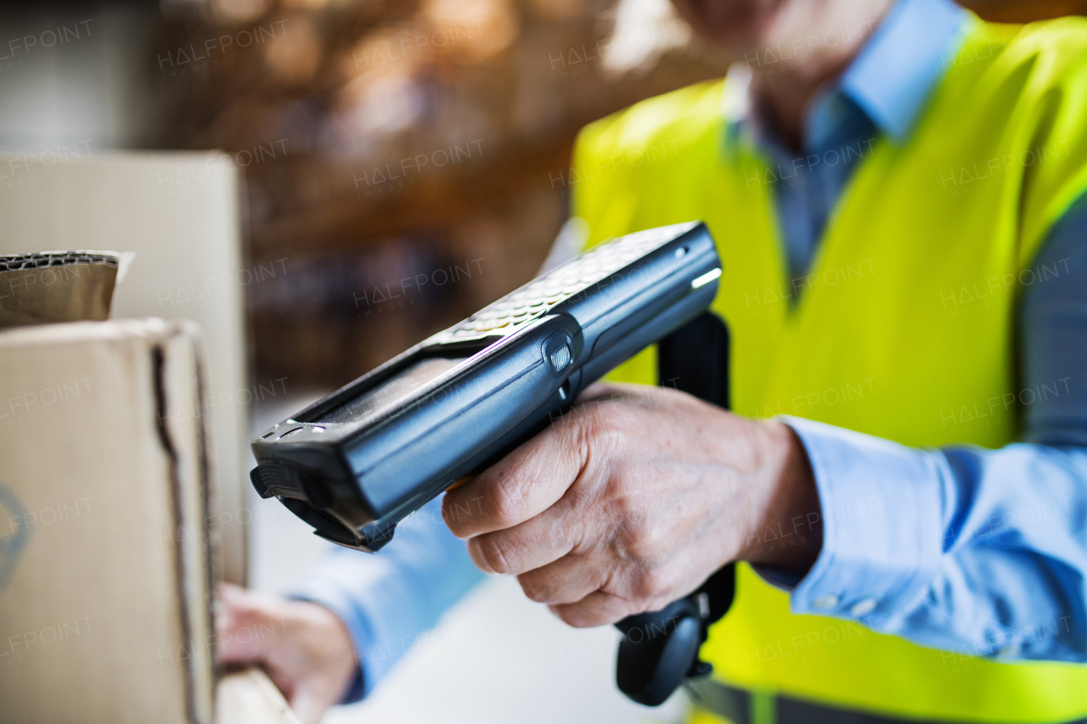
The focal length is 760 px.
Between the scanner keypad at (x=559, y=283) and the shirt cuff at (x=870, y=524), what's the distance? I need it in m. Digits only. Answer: 0.182
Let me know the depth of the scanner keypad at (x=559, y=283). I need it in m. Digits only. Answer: 0.344
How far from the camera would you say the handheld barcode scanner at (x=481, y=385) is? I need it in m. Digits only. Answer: 0.267
